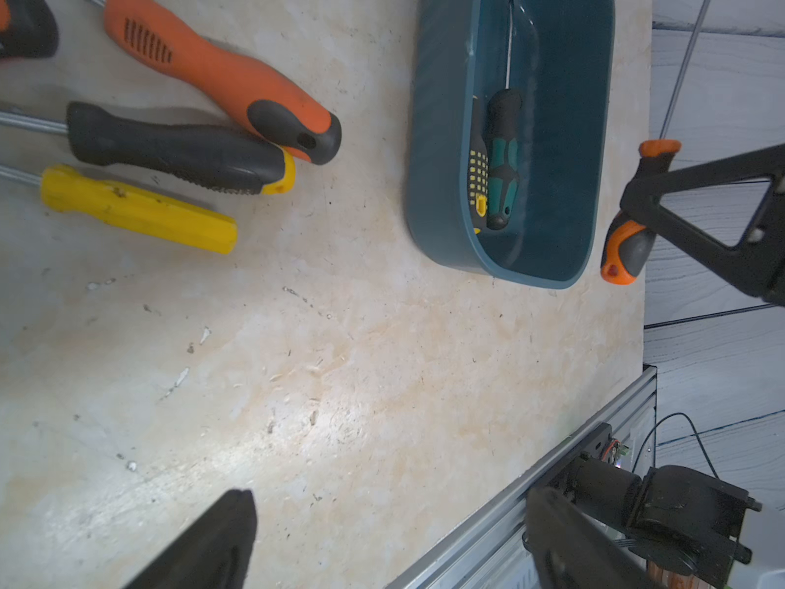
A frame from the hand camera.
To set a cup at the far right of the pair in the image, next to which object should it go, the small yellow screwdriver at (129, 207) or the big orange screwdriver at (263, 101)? the big orange screwdriver
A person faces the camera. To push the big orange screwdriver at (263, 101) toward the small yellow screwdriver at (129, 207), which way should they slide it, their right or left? right
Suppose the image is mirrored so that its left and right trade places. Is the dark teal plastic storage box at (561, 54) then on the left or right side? left
